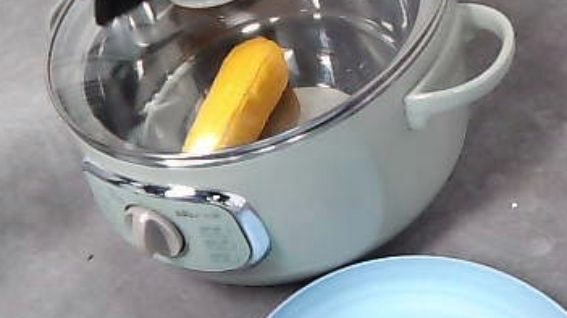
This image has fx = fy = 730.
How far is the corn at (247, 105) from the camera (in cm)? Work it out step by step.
Physical span ≈ 4.4 cm
Endpoints: (210, 87), (269, 117)
Span in pixels = √((269 − 210)² + (117 − 87)²) = 66 px
Distance from the camera = focal length × physical span ÷ span in pixels = 730 × 4.4 ÷ 66 = 48.7 cm
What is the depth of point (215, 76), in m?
0.521
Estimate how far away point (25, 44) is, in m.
0.738
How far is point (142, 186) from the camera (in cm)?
39.7
